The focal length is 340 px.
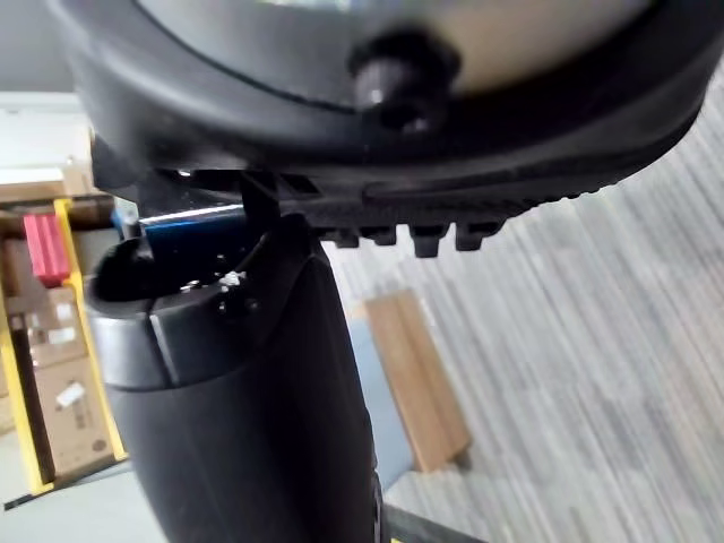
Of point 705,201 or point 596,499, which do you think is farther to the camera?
point 596,499

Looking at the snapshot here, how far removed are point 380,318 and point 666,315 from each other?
721 mm

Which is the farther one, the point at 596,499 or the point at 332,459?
the point at 596,499

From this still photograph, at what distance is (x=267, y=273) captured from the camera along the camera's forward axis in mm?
61

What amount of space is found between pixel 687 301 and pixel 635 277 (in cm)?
8.8

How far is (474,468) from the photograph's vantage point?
50.03 inches

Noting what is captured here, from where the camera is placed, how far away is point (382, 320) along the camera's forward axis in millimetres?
1143

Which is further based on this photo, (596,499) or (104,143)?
(596,499)

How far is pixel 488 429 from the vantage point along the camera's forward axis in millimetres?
1147

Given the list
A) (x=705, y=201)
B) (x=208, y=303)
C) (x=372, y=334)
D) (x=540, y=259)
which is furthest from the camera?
(x=372, y=334)

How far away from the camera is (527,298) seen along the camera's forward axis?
87.2 centimetres

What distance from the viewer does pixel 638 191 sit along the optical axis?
0.626 m

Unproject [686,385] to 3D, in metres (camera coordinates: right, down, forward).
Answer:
(0.611, 0.209, 0.656)

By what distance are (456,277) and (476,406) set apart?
0.458 meters

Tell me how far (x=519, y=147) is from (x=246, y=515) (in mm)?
77

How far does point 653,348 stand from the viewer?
0.684 metres

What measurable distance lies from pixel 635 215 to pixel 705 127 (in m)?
0.167

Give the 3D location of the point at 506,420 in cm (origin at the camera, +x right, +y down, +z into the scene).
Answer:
(42.4, 44.3, 106.4)

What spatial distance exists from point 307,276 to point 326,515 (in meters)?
0.049

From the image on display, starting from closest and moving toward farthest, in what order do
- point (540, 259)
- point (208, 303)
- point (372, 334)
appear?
point (208, 303)
point (540, 259)
point (372, 334)

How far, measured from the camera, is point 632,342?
71.0cm

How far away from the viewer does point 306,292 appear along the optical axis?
2.70 inches

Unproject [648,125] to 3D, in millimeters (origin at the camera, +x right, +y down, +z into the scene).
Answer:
(45, -24, 55)
